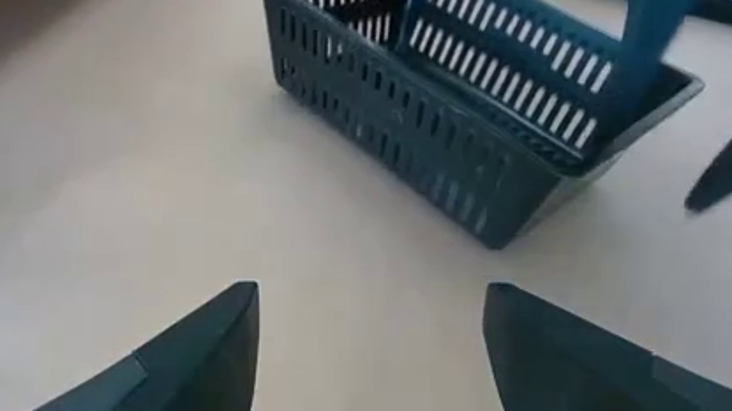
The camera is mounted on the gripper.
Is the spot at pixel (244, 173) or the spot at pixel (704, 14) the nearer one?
The spot at pixel (244, 173)
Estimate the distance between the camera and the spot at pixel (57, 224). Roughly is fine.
8 in
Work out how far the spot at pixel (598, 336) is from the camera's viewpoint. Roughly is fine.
3 in
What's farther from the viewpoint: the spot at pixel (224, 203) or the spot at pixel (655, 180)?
The spot at pixel (655, 180)
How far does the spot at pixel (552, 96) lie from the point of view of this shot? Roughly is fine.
12 in
